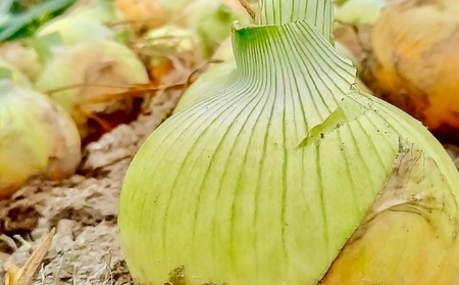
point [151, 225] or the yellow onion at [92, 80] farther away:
The yellow onion at [92, 80].
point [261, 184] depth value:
0.522 meters.
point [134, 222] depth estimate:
0.552 meters.
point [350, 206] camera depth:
0.516 meters.
